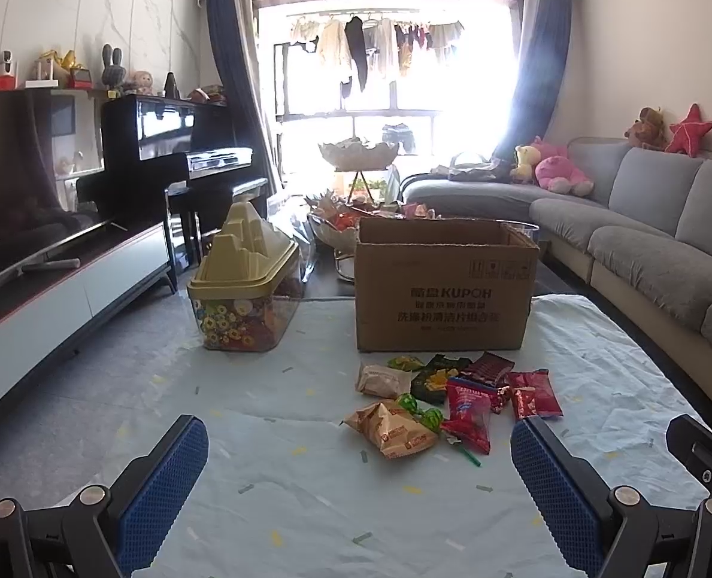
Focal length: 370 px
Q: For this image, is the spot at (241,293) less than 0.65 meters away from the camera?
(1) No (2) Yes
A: 2
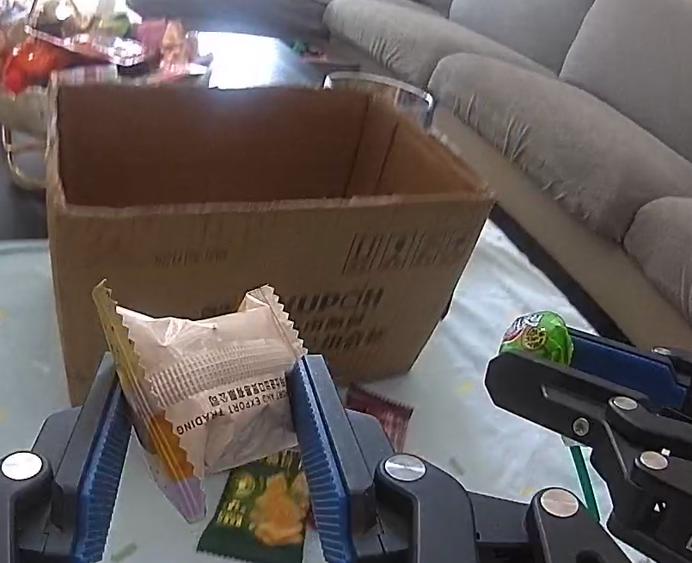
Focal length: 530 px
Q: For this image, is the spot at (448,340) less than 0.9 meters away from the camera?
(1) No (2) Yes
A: 2
